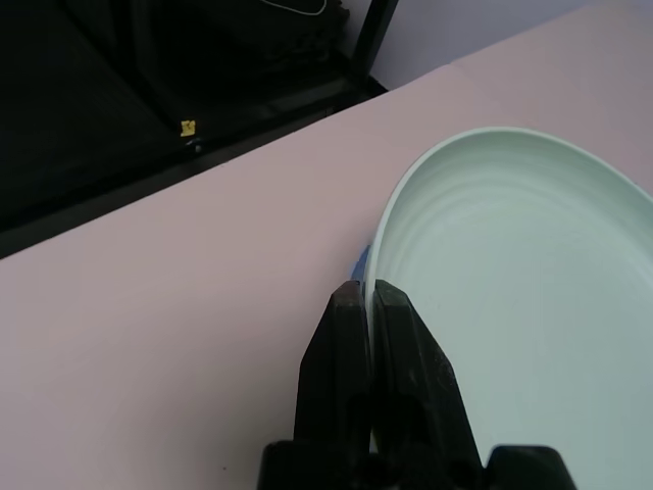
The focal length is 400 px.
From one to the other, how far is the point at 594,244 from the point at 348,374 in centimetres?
16.1

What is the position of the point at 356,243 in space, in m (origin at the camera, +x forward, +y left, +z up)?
(0.236, -0.018, 0.002)

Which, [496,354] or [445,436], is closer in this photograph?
[445,436]

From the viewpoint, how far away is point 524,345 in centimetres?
16.7

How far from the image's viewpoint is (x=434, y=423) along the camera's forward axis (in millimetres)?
70

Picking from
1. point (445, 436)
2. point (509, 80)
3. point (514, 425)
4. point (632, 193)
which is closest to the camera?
point (445, 436)

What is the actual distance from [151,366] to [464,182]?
155 millimetres

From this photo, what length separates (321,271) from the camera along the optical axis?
8.61 inches

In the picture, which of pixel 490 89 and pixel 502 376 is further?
pixel 490 89

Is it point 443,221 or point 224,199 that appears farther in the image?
point 224,199

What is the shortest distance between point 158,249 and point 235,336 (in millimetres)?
61

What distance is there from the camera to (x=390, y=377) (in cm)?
8.1

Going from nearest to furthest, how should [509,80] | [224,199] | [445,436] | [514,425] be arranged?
1. [445,436]
2. [514,425]
3. [224,199]
4. [509,80]

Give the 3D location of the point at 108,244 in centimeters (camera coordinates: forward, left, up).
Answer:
(19.5, 10.8, 0.1)

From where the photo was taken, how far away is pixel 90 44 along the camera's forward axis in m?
0.939

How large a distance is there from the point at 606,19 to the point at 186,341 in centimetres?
80.6

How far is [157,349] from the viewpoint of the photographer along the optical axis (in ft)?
0.567

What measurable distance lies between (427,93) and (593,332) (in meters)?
0.255

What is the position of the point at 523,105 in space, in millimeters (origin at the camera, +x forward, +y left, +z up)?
(394, -198, 142)

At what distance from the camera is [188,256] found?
0.202m

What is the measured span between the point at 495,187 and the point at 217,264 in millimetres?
139

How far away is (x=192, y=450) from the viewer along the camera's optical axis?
15.5 cm

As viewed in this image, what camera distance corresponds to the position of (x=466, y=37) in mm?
1170
